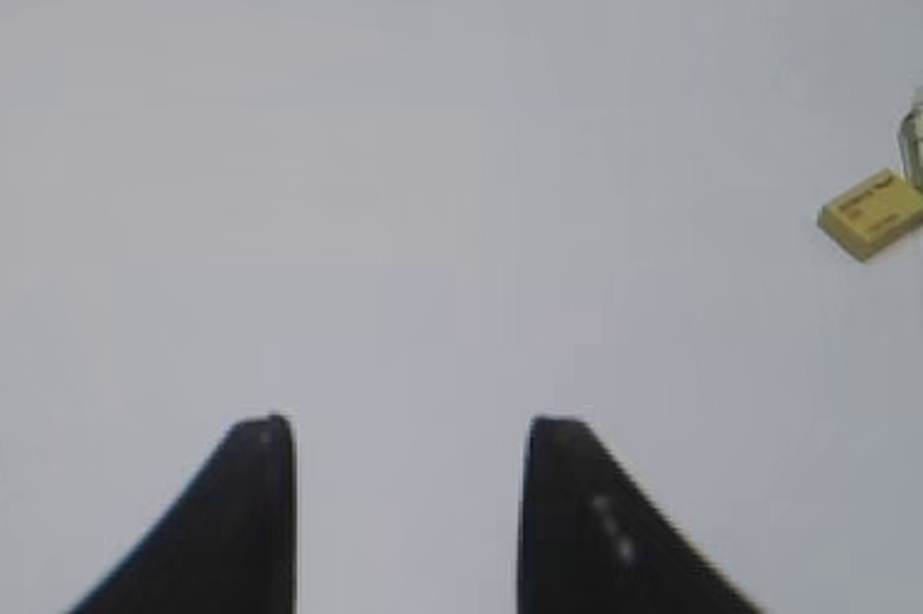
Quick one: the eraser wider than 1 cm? Yes.
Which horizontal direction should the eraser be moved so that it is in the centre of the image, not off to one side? left
